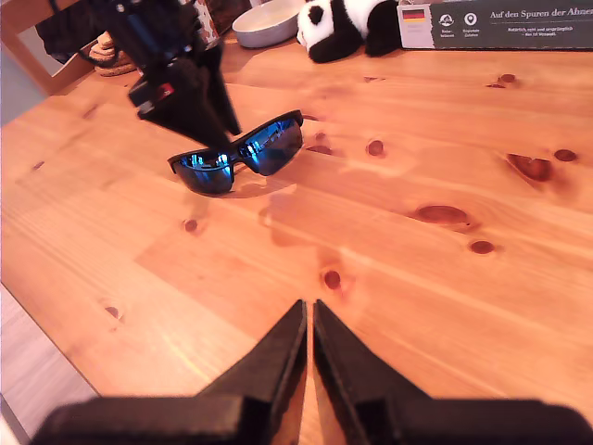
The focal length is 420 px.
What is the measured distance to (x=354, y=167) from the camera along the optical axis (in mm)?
381

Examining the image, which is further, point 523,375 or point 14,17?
point 14,17

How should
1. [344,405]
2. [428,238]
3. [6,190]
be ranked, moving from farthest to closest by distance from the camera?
[6,190] → [428,238] → [344,405]

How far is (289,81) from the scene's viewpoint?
55.0cm

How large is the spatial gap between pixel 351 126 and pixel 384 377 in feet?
1.219

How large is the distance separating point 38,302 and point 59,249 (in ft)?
0.216

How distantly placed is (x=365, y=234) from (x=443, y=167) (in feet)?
0.303

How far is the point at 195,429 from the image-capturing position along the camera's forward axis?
5.2 cm

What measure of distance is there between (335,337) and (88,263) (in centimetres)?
35.4

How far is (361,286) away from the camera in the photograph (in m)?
0.285

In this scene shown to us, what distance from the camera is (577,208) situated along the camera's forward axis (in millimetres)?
282

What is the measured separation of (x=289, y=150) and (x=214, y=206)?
0.293 ft

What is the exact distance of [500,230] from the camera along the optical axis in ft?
0.938

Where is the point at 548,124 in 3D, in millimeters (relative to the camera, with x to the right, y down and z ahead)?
(203, -83, 349)

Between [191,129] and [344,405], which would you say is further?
[191,129]

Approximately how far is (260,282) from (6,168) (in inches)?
20.13

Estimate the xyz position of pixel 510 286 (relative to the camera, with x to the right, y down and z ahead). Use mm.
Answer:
(126, 37, 255)

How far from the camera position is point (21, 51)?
2.480ft

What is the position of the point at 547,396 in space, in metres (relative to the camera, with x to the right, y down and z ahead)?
(0.121, 0.085, 0.208)

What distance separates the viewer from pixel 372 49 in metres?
0.528

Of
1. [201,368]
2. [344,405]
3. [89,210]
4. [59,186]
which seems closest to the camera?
[344,405]

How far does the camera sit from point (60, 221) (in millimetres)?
458

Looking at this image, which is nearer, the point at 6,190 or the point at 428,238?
the point at 428,238
